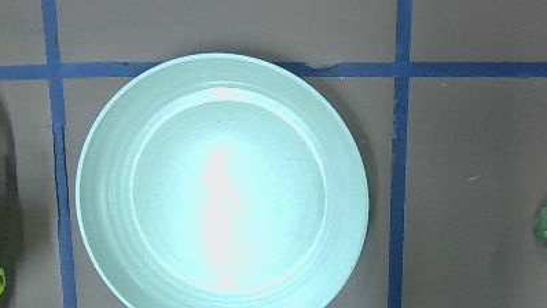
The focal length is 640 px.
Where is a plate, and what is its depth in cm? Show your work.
Pixel: (224, 191)
Edges: (76, 198), (367, 198)
Size in the image = 367 - 76 = 291 px
True size ~ 19.5 cm
Depth = focal length * true size / size in the image = 640 * 19.5 / 291 = 42.9 cm
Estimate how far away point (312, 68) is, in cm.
42.9
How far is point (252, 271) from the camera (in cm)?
45.2
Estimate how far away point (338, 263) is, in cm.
43.7
